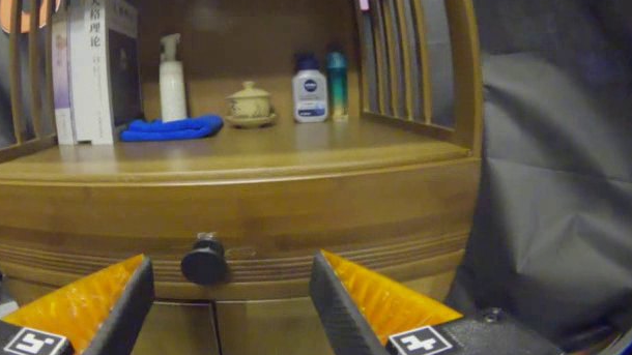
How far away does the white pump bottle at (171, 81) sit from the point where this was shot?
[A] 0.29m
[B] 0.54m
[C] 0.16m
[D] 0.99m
[B] 0.54m
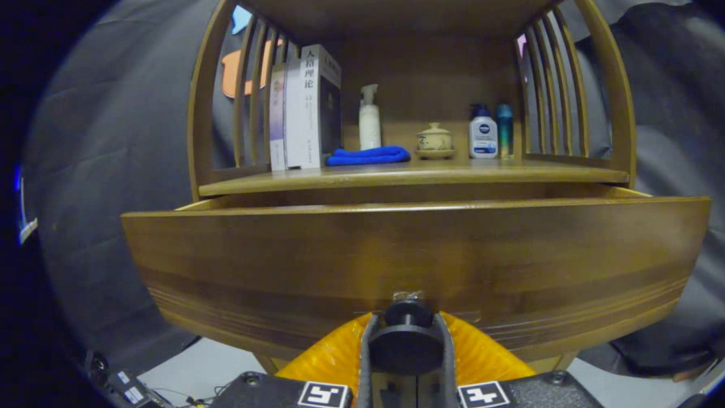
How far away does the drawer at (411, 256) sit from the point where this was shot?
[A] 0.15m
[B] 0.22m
[A] 0.15m
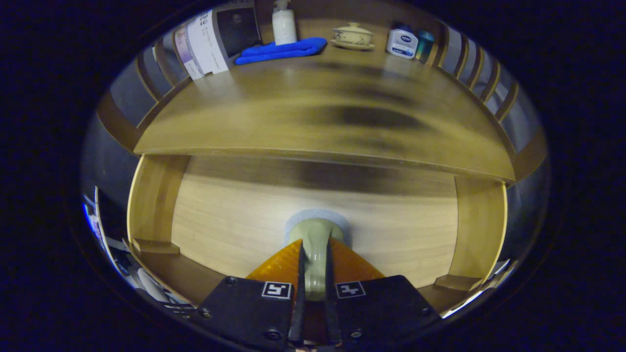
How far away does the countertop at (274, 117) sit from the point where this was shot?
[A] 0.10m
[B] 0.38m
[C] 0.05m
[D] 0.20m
[A] 0.10m
